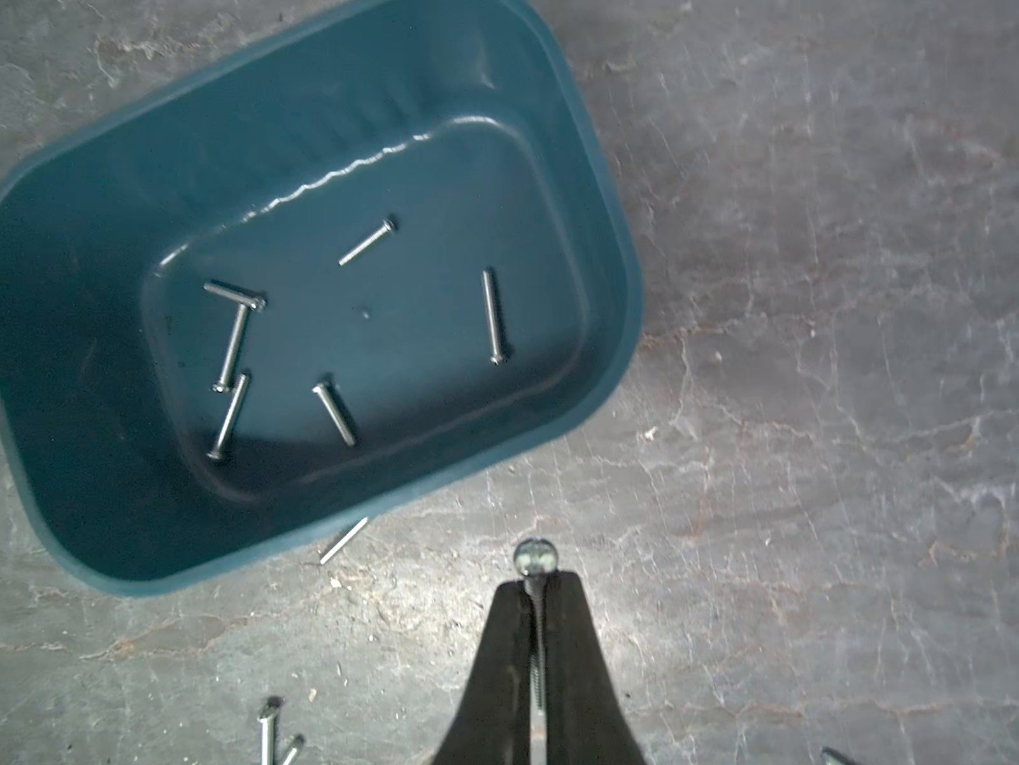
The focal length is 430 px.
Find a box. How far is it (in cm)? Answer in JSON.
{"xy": [67, 343], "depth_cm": 18.7}
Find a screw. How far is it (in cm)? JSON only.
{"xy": [535, 558], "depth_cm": 9.6}
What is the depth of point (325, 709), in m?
0.219
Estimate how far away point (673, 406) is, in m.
0.210
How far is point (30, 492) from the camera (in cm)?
16.1
